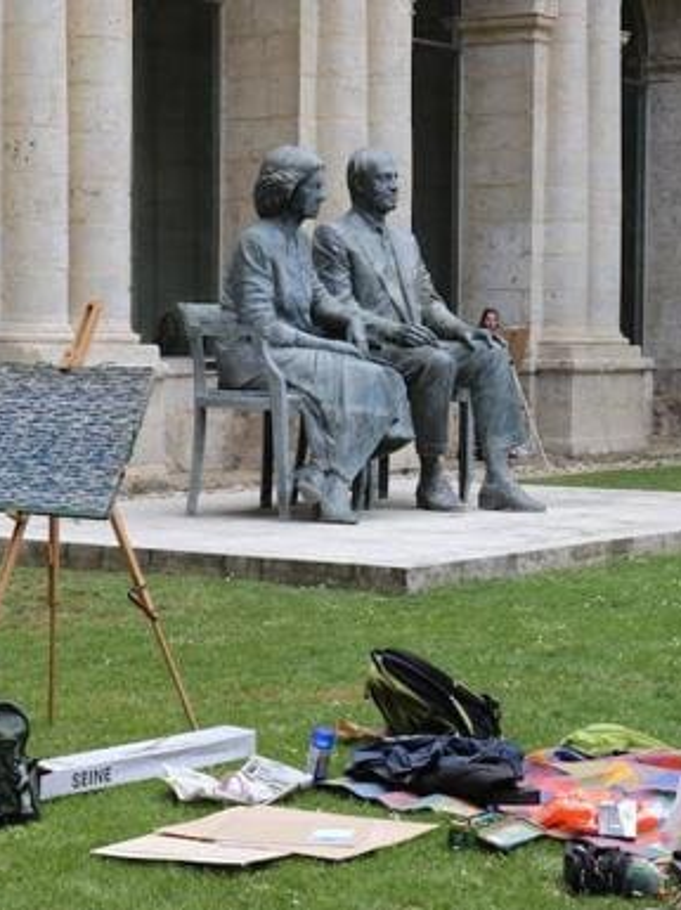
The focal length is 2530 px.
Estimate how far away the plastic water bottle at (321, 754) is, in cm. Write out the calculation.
Edge pixels: (324, 725), (320, 782)
Actual span ≈ 16.8 cm
Span in the image = √((324 - 320)² + (782 - 725)²) = 57 px
Distance from the camera = focal length · actual span / span in the image = 2530 · 16.8 / 57 = 745.7 cm
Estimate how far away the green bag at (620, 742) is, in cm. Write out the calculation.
Edge pixels: (558, 747), (654, 736)
Actual span ≈ 29.4 cm
Span in the image = √((654 - 558)² + (747 - 736)²) = 97 px
Distance from the camera = focal length · actual span / span in the image = 2530 · 29.4 / 97 = 766.8 cm
